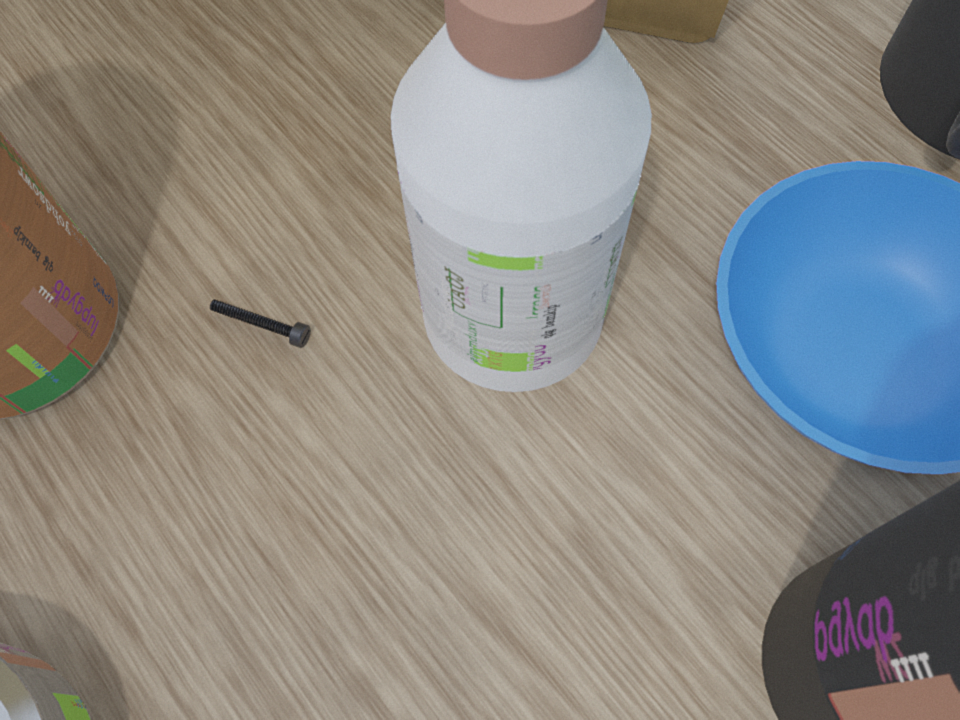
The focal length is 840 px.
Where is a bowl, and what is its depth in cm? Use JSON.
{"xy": [853, 310], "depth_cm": 25.9}
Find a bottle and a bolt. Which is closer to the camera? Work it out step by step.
Bottle: at (518, 184), depth ≈ 16.8 cm
Bolt: at (243, 315), depth ≈ 26.0 cm
Compare the depths: 16.8 < 26.0
Closer to the camera: bottle
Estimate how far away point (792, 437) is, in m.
0.25
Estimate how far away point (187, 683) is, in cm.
22.1
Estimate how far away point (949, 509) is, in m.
0.14
